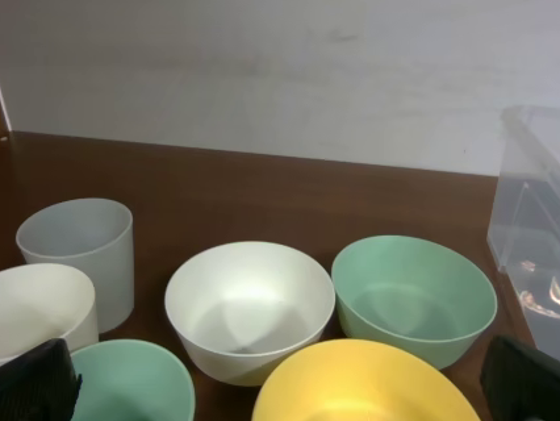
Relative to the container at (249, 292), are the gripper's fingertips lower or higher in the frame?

lower

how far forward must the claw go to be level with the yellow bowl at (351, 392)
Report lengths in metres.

0.118 m

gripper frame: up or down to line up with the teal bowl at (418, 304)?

down

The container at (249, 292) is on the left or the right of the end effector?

left

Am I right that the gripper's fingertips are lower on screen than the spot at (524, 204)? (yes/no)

yes

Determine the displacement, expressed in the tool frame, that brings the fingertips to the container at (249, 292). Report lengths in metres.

left: 0.029 m, then down: 0.147 m, then forward: 0.218 m

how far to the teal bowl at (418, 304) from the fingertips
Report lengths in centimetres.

29.3 cm

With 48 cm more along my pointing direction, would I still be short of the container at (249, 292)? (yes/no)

no

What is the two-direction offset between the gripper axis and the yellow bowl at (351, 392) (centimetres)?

right: 4.2 cm, then down: 14.8 cm

